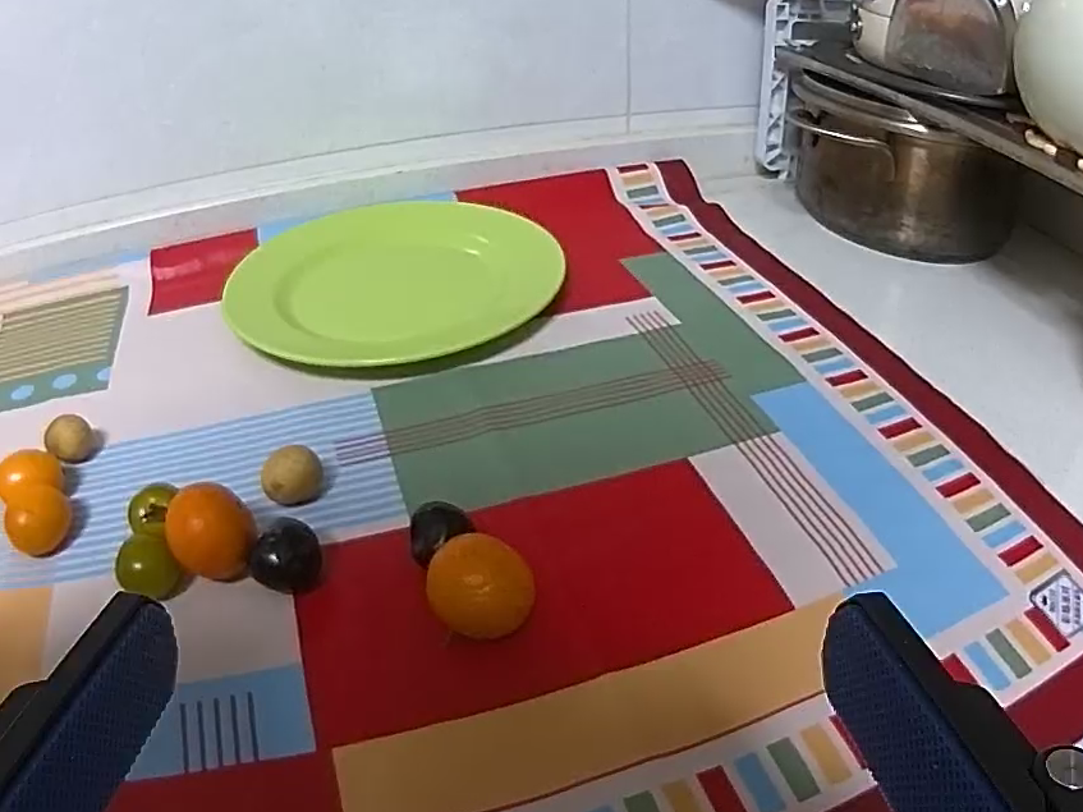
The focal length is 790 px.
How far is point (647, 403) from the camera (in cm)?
39.6
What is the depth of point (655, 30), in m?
0.591
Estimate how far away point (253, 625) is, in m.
0.284
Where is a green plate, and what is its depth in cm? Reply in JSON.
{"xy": [427, 276], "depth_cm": 51.1}
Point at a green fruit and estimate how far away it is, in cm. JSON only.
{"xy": [143, 565], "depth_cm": 28.5}
